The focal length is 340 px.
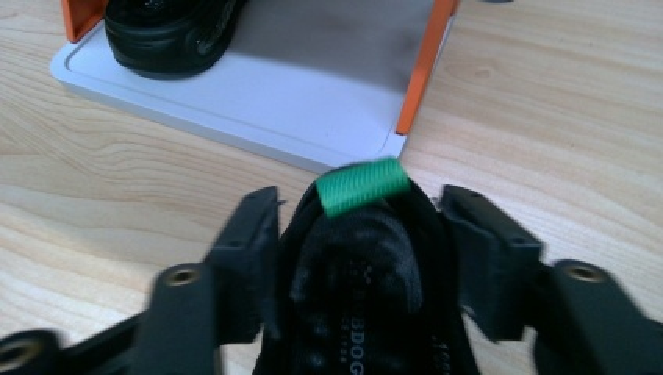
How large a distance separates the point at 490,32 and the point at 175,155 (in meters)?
0.22

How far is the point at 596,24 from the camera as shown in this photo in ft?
0.76

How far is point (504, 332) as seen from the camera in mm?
72

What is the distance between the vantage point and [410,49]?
0.21m

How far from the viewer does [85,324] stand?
0.514 feet

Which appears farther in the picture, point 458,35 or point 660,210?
point 458,35

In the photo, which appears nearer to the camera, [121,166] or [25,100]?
[121,166]

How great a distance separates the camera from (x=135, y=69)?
22.3cm

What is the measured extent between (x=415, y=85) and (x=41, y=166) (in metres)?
0.22

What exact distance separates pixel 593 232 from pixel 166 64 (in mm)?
251

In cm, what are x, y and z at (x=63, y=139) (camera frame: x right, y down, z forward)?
(-16.7, -3.0, 21.0)

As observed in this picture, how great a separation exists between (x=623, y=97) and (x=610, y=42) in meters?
0.05

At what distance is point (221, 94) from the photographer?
0.681ft

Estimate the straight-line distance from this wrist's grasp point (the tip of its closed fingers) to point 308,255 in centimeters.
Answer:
4.0

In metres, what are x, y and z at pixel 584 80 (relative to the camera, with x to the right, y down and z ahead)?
(0.157, -0.066, 0.209)

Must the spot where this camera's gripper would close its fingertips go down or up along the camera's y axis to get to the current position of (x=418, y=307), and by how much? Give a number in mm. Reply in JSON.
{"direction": "down", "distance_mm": 20}

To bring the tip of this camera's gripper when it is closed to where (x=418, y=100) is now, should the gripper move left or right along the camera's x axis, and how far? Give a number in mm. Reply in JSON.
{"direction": "right", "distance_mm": 35}

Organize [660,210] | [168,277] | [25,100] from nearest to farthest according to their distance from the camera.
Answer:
1. [168,277]
2. [660,210]
3. [25,100]

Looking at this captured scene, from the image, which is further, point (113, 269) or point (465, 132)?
point (465, 132)

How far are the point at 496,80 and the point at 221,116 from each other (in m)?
0.17

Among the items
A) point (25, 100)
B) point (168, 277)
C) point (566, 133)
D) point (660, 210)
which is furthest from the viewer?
point (25, 100)

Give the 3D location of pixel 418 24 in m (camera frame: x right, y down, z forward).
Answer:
(0.058, -0.109, 0.226)

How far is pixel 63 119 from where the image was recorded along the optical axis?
8.58 inches

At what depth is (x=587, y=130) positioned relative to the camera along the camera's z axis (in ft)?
0.63

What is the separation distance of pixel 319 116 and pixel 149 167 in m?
0.10

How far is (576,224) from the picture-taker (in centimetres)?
16.6

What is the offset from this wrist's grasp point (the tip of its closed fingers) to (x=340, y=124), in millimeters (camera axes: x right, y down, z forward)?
(-4, -41, 76)
